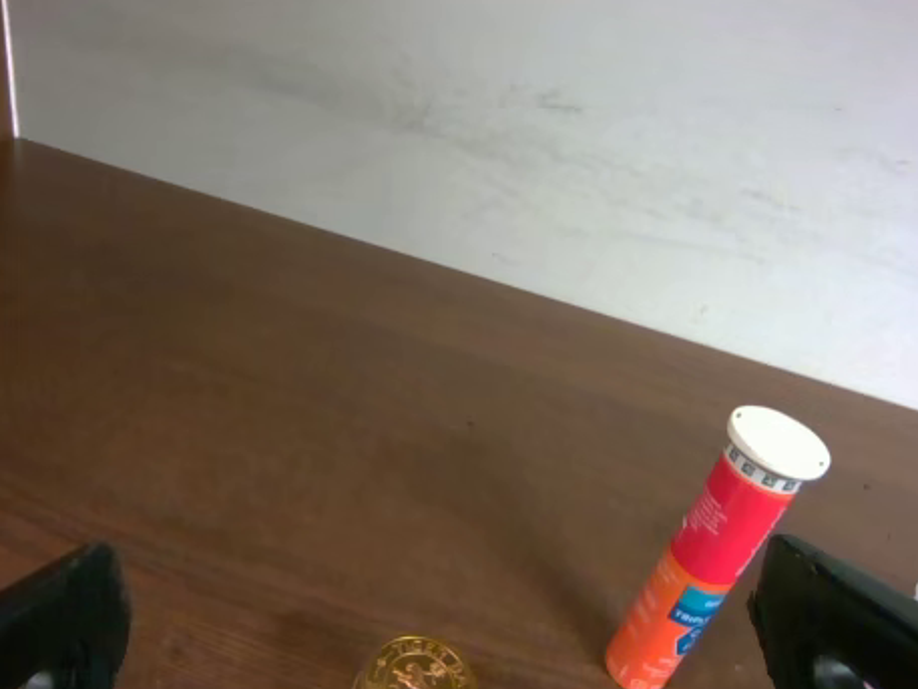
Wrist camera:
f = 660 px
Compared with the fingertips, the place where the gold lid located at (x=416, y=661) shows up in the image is lower.
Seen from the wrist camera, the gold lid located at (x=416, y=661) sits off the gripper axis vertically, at 163 mm down.
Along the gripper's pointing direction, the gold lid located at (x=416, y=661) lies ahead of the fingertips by 111 mm.
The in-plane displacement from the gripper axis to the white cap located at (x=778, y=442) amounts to 109 mm right and 52 mm down.
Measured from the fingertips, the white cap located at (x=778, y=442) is 161 mm away.
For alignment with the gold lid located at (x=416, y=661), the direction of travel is left.
